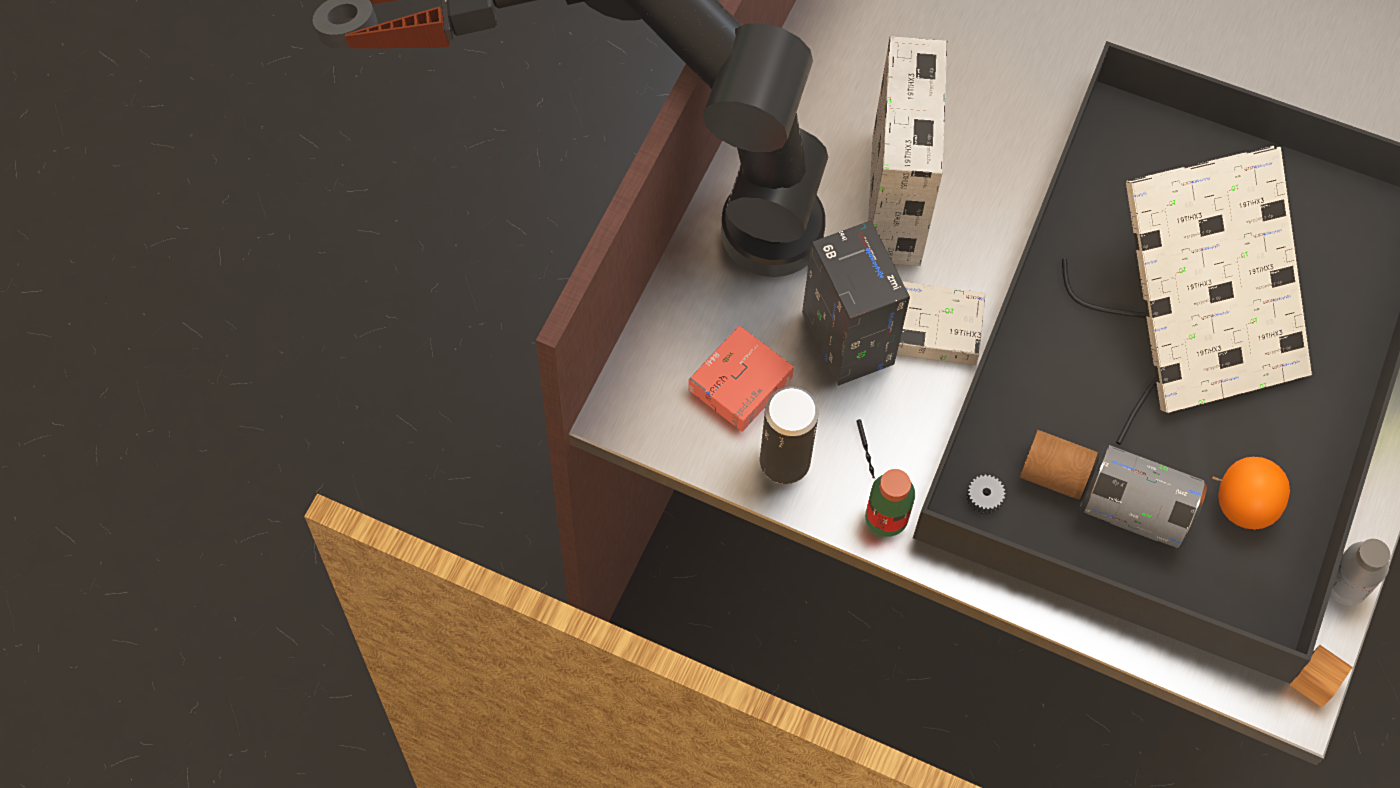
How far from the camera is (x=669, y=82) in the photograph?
10.954ft

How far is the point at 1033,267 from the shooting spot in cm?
233.5

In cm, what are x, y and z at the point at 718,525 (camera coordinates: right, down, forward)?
(2.6, 18.5, 303.8)

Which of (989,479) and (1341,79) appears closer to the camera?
(989,479)

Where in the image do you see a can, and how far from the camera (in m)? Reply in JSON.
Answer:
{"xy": [1143, 497], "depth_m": 2.150}

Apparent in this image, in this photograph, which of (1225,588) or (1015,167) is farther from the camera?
(1015,167)

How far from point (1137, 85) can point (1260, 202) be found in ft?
0.830

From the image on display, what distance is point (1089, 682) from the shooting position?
295.3 centimetres

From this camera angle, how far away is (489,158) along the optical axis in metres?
3.277

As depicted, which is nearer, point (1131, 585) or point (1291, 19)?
point (1131, 585)

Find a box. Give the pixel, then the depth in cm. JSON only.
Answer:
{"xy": [942, 324], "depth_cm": 227.7}

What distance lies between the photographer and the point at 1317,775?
2904mm

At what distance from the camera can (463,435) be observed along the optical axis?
308.8 cm

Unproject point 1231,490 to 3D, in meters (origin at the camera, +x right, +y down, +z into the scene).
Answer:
(0.534, 0.097, 2.169)

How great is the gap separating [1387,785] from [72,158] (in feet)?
6.895

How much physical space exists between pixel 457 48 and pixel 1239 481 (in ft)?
5.348

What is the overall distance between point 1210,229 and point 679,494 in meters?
1.052

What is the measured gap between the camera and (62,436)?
3.077 metres

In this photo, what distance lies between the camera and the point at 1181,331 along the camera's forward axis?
222.9cm
